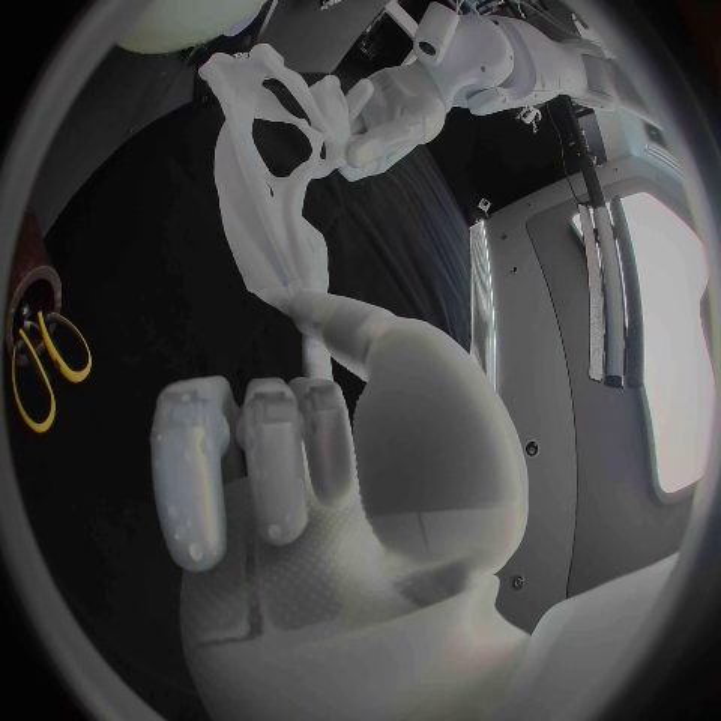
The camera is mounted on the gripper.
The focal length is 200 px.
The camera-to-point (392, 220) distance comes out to 1.1 meters.
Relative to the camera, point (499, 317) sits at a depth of 1.5 meters.
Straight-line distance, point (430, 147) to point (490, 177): 0.8 meters.
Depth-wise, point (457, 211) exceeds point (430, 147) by 0.3 meters.
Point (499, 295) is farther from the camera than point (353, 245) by 0.8 meters.
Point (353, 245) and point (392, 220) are 0.4 meters apart.
